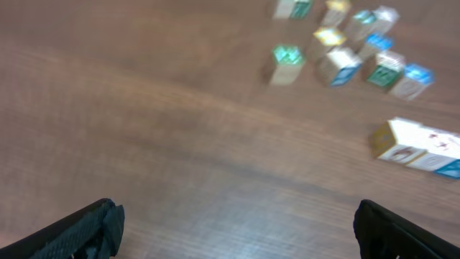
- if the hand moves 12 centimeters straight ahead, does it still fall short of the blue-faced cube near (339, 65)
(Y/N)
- Y
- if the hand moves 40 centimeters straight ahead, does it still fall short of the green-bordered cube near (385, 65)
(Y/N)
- N
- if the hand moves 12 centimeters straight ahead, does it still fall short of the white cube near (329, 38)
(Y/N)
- Y
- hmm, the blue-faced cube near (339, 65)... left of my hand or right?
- right
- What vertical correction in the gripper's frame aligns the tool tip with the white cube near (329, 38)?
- up: 4.6 centimeters
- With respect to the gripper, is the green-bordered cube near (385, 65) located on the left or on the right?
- right
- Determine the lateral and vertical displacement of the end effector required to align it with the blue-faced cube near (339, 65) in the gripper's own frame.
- right: 12.6 centimeters; up: 2.1 centimeters
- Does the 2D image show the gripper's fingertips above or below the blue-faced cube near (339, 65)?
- below
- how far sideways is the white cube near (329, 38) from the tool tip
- right: 12.7 centimeters
